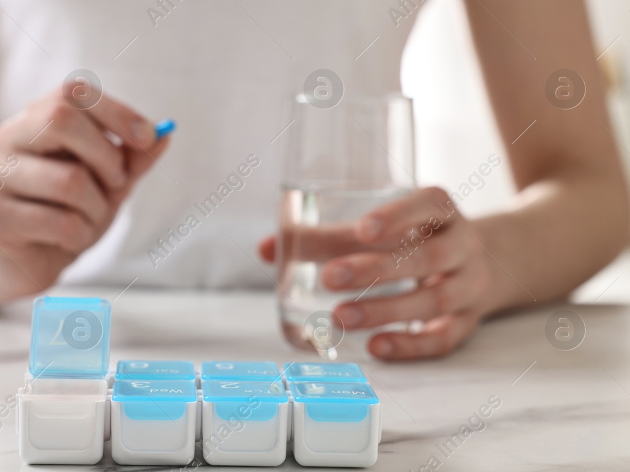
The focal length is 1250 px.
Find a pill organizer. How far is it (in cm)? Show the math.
Position in the image: (182, 401)
Edge pixels: (26, 381), (379, 428)
Apparent size = √((379 - 26)² + (428 - 381)²) = 356 px
Actual size ≈ 12.6 cm
Distance = focal length × actual size / apparent size = 1250 × 12.6 / 356 = 44.2 cm
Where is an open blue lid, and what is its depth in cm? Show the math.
Position in the image: (70, 338)
Edge pixels: (47, 377), (93, 298)
Apparent size = √((93 - 47)² + (377 - 298)²) = 91 px
Actual size ≈ 3.3 cm
Distance = focal length × actual size / apparent size = 1250 × 3.3 / 91 = 45.3 cm
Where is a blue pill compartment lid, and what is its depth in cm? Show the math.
Position in the image: (335, 399)
Edge pixels: (291, 394), (376, 404)
Apparent size = √((376 - 291)² + (404 - 394)²) = 86 px
Actual size ≈ 3.0 cm
Distance = focal length × actual size / apparent size = 1250 × 3.0 / 86 = 43.6 cm
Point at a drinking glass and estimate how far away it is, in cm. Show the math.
Position in the image: (334, 203)
Edge pixels: (301, 346), (362, 95)
Apparent size = √((362 - 301)² + (346 - 95)²) = 258 px
Actual size ≈ 12.5 cm
Distance = focal length × actual size / apparent size = 1250 × 12.5 / 258 = 60.6 cm
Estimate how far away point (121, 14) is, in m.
0.87
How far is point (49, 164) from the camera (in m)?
0.66
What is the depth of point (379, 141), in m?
0.60
